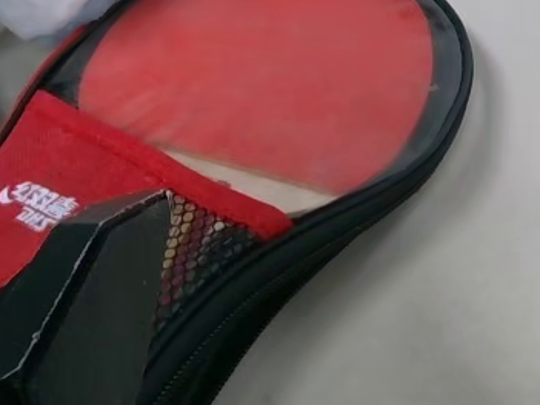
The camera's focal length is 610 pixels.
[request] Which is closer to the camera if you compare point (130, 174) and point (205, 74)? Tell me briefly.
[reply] Measured from the camera, the closer of point (130, 174) and point (205, 74) is point (130, 174).
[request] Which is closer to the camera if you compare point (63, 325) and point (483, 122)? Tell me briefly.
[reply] Measured from the camera, the closer of point (63, 325) and point (483, 122) is point (63, 325).
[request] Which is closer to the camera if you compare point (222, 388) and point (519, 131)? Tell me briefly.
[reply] Measured from the camera, the closer of point (222, 388) and point (519, 131) is point (222, 388).
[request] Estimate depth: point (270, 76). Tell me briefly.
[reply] The estimated depth of point (270, 76) from the camera is 24.6 centimeters.
